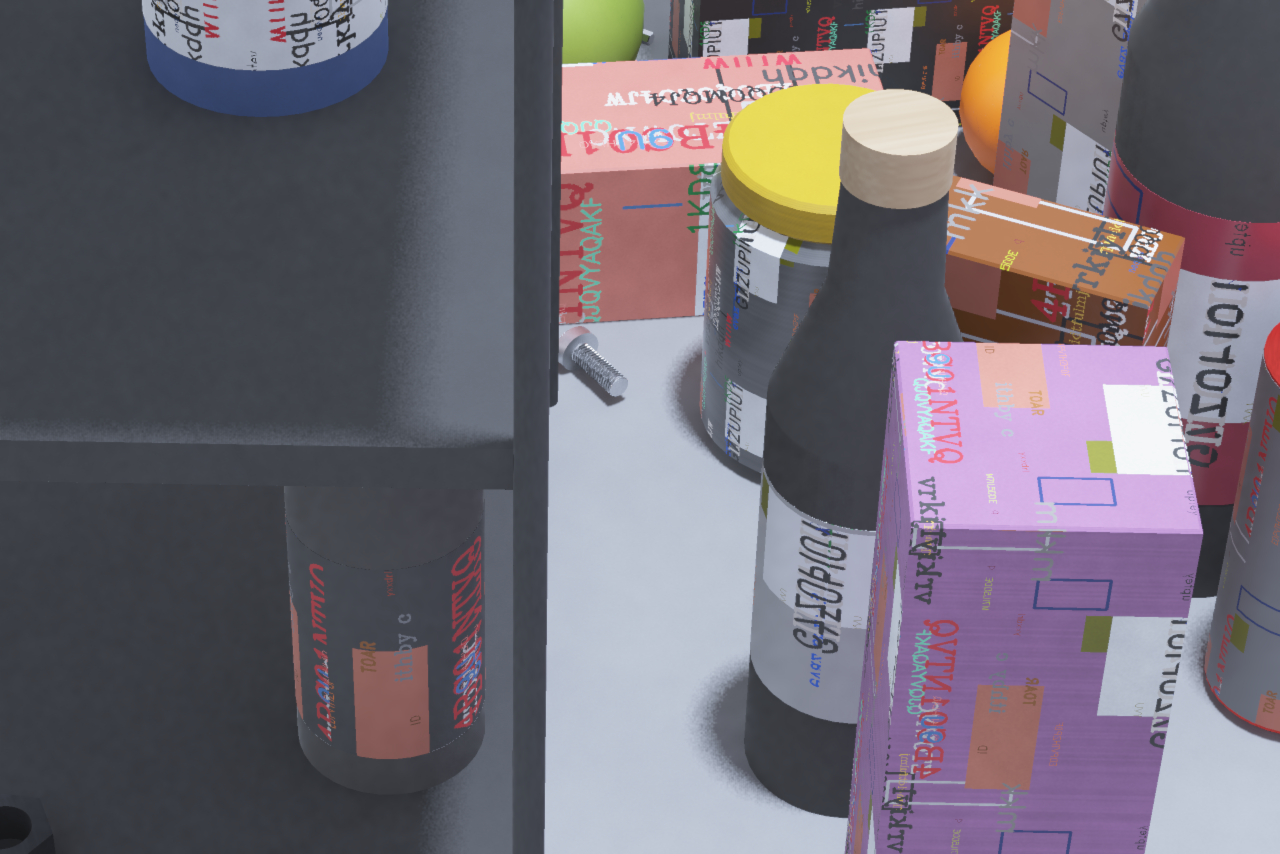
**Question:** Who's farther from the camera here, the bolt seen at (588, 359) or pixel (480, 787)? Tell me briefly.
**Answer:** Looks like the bolt seen at (588, 359).

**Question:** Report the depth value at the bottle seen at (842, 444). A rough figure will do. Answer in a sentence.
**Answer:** It's about 890 millimeters away.

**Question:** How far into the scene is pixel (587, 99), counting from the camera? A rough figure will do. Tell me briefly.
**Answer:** 1147 millimeters.

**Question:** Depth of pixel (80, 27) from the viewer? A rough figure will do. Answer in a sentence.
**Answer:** The depth is 912 millimeters.

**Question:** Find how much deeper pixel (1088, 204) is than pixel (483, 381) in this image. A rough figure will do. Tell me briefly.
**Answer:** Looks like 326 millimeters.

